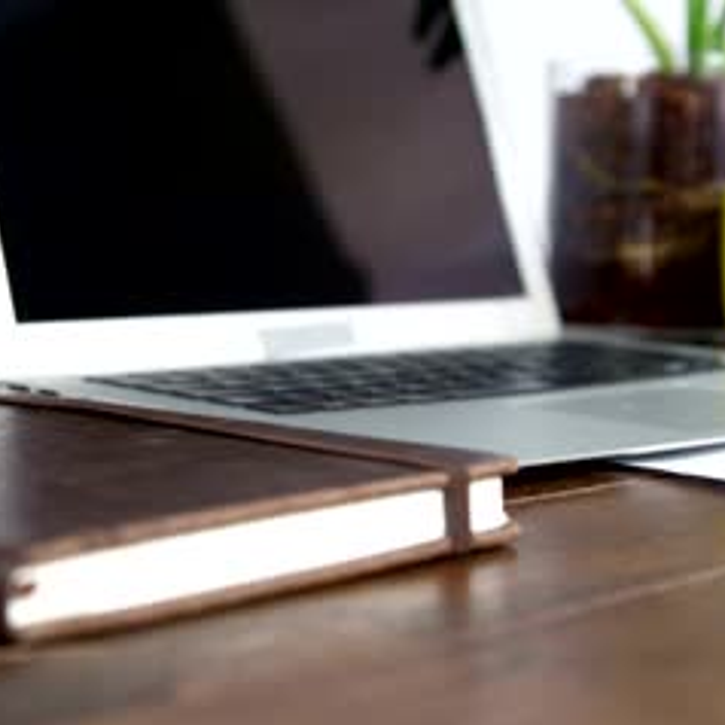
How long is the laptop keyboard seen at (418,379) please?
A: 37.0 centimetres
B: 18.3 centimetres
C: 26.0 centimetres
C
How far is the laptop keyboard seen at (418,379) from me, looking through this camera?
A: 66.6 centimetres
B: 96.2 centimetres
B
